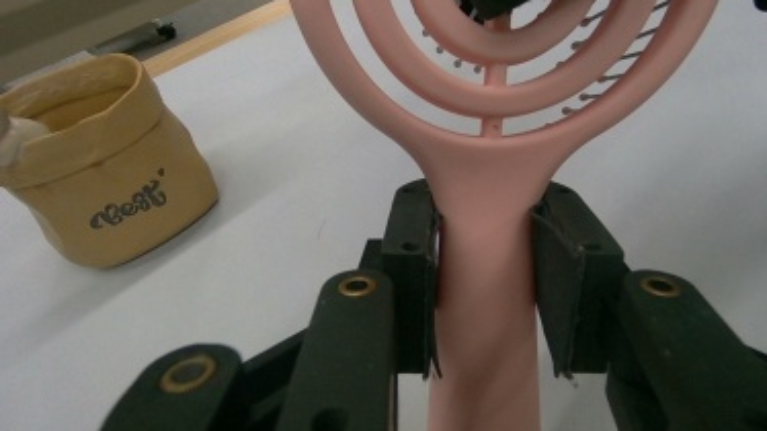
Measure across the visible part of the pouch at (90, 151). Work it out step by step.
Actual size ≈ 9.9 cm
Edge pixels: (40, 76), (153, 247)
Apparent size = sqrt((153 - 40)^2 + (247 - 76)^2) = 205 px
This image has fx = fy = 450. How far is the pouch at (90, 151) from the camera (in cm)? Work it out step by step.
Depth = focal length * actual size / apparent size = 450 * 9.9 / 205 = 21.7 cm
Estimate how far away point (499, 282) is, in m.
0.089
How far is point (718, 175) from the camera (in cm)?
21.5
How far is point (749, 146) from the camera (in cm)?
22.3
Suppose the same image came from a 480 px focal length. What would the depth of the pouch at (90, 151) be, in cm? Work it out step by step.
Depth = focal length * actual size / apparent size = 480 * 9.9 / 205 = 23.2 cm
